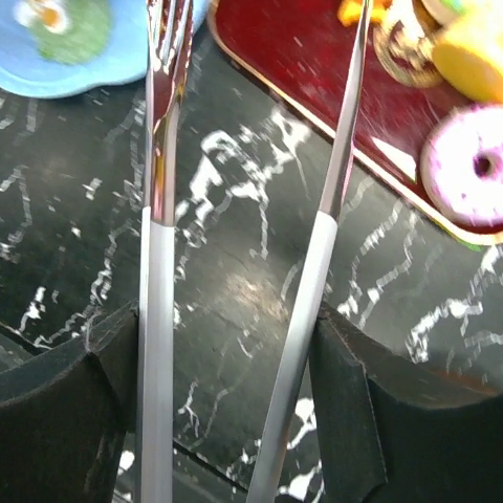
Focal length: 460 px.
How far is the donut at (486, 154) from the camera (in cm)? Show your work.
Real span ≈ 6.9 cm
Opposite edges: (485, 106), (485, 225)
Span in pixels = 225 − 106 = 119 px
Depth = focal length × real span / span in pixels = 460 × 6.9 / 119 = 26.7 cm
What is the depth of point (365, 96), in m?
0.29
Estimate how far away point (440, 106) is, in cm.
28.8
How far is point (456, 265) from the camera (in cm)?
30.2
